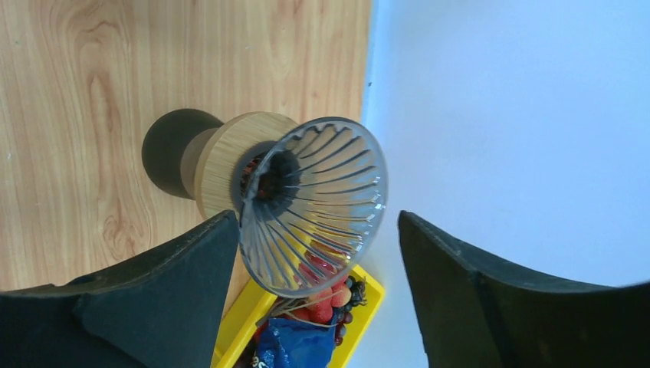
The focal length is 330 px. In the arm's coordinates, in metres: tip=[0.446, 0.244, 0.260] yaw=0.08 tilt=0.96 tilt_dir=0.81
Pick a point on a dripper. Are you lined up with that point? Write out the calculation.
Dripper: pixel (329, 176)
Where the gripper would land, going straight down: (210, 181)
Gap right in the image ≈ 0.074 m
Gap up in the image ≈ -0.005 m
Image right, in the arm's axes = (cos(yaw), sin(yaw)) = (cos(0.08), sin(0.08)) = (0.997, 0.080)
Image up, in the arm's axes = (-sin(yaw), cos(yaw)) = (-0.080, 0.997)
Move = gap right * image right + gap up * image up = 0.074 * (0.997, 0.080) + (-0.005) * (-0.080, 0.997) = (0.074, 0.001) m
Goal = tip + move = (0.446, 0.244) + (0.074, 0.001) = (0.520, 0.245) m
Length of the move = sqrt(0.074^2 + 0.001^2) = 0.074 m
Lined up (within 0.02 m)? 0.074 >= 0.02, so no
